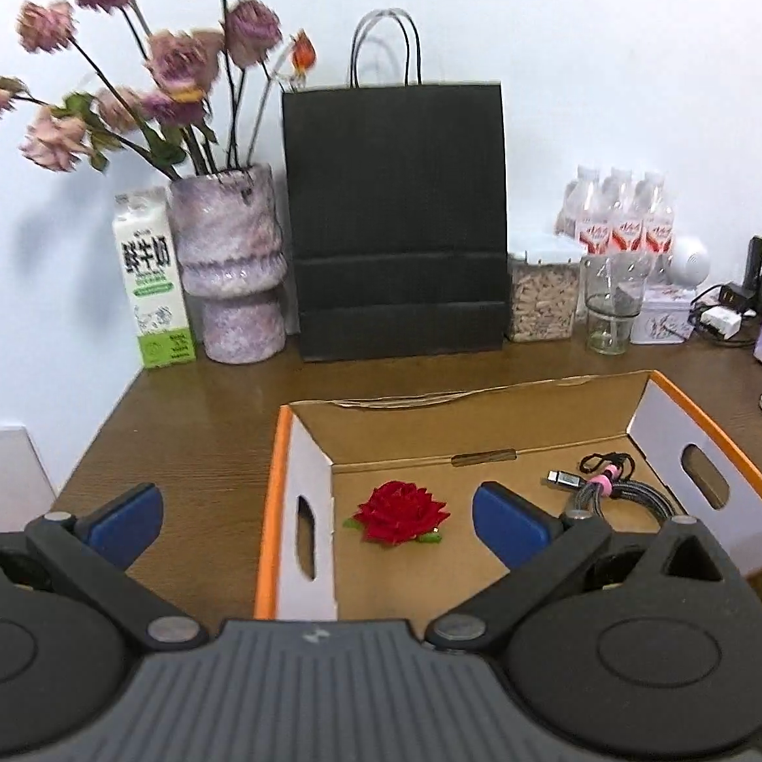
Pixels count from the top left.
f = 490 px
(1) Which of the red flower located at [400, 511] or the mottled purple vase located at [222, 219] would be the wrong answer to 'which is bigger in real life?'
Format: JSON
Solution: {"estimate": "the red flower"}
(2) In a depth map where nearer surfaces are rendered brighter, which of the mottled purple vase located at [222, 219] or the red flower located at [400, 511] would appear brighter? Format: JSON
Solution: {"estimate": "the red flower"}
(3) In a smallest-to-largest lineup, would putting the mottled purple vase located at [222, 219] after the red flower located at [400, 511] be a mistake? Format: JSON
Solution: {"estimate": "no"}
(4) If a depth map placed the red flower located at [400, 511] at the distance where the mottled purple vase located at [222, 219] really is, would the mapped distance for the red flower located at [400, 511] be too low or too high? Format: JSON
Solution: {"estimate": "too high"}
